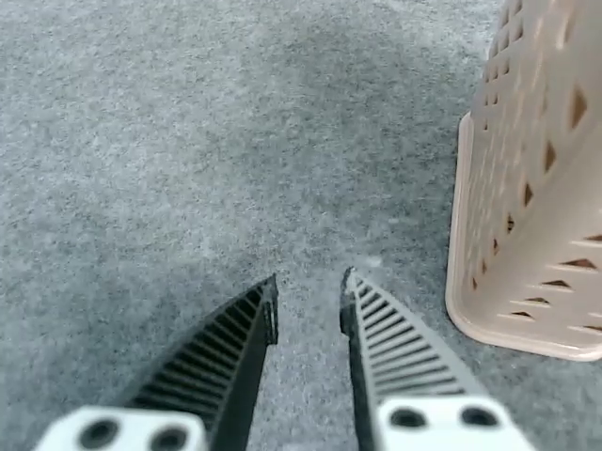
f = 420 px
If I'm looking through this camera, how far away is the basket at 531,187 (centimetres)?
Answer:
11.6 centimetres
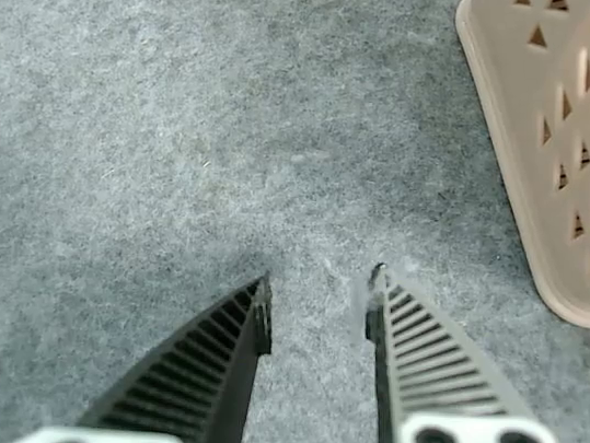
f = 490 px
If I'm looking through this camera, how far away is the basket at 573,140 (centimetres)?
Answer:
13.6 centimetres
